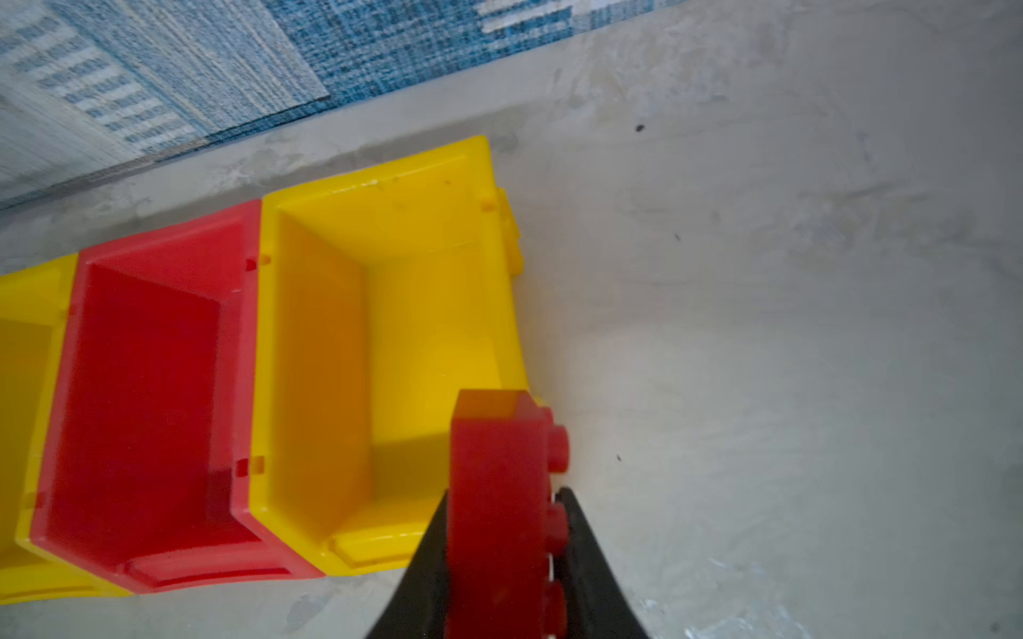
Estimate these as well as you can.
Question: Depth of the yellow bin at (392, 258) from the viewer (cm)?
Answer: 24 cm from the camera.

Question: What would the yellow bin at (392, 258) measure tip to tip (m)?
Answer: About 0.18 m.

